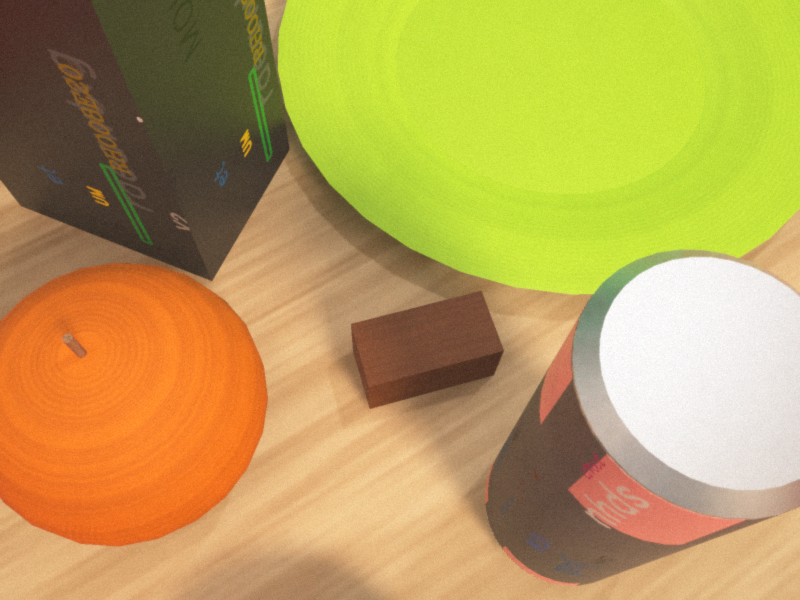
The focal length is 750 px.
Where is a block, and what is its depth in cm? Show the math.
Pixel: (426, 349)
Opposite edges: (358, 367), (495, 329)
Apparent span = sqrt((495 - 358)^2 + (367 - 329)^2) = 142 px
Actual span ≈ 4.9 cm
Distance = focal length * actual span / apparent span = 750 * 4.9 / 142 = 25.9 cm
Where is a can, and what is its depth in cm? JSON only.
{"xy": [655, 421], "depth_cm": 13.2}
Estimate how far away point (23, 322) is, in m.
0.203
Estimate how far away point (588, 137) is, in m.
0.321
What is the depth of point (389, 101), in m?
0.323
